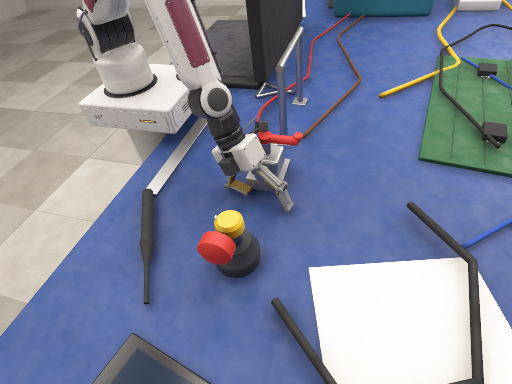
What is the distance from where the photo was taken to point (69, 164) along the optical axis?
222.2 centimetres

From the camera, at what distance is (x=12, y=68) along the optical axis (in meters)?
3.675

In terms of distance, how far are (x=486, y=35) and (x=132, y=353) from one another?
5.278ft

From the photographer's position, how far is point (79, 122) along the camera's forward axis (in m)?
2.625

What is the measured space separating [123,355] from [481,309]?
1.960 ft

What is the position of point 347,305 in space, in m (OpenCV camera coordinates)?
(0.159, 0.197, 0.551)

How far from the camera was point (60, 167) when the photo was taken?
2.208 metres

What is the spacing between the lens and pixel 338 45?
1.341 meters

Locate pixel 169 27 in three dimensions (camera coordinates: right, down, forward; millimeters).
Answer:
(-149, -282, 545)

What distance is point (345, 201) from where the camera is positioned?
2.378ft

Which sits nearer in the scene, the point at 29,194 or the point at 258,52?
the point at 258,52

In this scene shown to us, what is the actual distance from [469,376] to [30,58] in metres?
4.936

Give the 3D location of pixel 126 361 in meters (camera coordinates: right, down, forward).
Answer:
(-0.212, 0.278, 0.520)

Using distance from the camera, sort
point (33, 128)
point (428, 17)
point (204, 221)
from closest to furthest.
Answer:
1. point (204, 221)
2. point (428, 17)
3. point (33, 128)

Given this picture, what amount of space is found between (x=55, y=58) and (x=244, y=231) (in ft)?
13.989

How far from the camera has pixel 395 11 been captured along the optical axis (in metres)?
1.475

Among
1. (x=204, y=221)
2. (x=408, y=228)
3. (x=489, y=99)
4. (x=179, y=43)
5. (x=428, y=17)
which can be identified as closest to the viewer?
(x=179, y=43)

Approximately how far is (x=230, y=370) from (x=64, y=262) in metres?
0.436

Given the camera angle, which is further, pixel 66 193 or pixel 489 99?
pixel 66 193

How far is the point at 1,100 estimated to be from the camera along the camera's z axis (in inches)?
121.56

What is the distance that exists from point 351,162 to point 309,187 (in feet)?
0.463

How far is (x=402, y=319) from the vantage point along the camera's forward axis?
1.723ft

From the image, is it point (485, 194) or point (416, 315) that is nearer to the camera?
point (416, 315)
